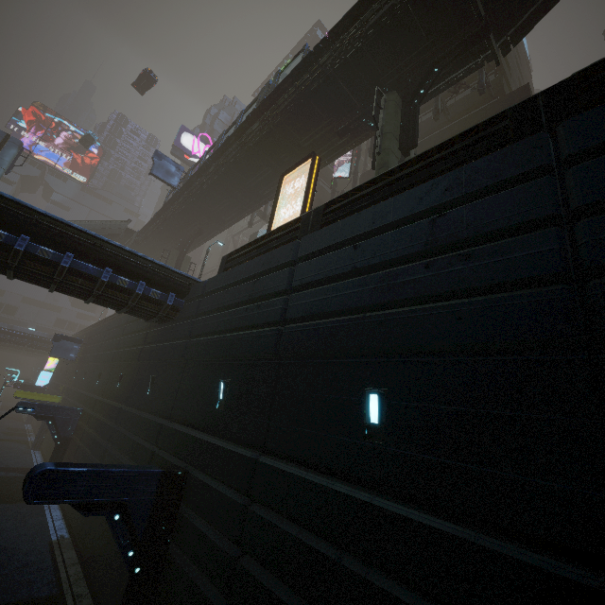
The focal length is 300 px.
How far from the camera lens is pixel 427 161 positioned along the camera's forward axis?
7.14 meters

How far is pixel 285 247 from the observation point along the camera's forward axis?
9.52 m

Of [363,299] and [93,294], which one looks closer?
[363,299]

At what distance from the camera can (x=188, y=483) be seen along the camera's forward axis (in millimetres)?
8586

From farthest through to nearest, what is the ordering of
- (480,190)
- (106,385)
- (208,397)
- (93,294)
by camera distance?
(106,385) > (93,294) > (208,397) > (480,190)

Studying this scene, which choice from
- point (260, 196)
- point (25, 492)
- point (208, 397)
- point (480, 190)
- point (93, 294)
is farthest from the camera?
point (260, 196)

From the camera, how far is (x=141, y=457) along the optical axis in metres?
11.5

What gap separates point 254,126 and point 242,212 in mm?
8923

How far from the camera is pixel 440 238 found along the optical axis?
5566 millimetres

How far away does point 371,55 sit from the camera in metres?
14.3

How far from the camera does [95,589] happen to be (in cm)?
1073

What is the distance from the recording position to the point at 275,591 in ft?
17.7

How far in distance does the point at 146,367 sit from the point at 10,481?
562 inches

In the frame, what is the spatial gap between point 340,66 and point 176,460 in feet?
60.7

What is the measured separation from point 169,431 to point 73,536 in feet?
31.6

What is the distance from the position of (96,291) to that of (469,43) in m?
18.4

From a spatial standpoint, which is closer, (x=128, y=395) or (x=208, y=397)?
(x=208, y=397)

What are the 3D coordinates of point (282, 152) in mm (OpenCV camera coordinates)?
(-1372, -10115, 20422)

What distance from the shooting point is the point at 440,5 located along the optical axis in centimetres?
1222

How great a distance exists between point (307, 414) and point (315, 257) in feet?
13.6

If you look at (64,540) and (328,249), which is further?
(64,540)

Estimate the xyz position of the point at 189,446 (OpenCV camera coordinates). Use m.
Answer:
(-3.46, 4.42, 9.27)

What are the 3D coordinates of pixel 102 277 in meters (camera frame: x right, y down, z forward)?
(-7.96, -1.00, 12.04)
